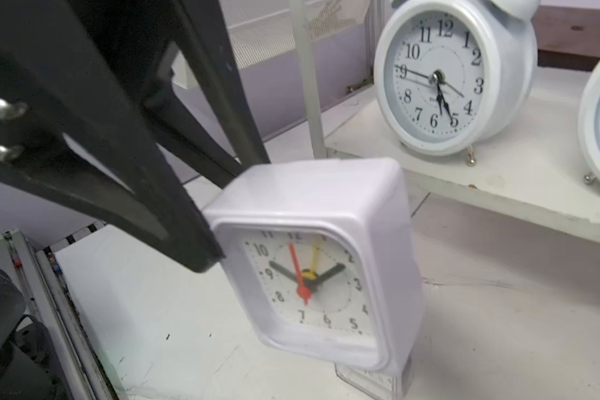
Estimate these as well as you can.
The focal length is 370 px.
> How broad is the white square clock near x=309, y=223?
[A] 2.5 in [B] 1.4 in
[A]
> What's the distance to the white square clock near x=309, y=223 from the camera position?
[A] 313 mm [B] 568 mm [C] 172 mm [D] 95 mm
[D]
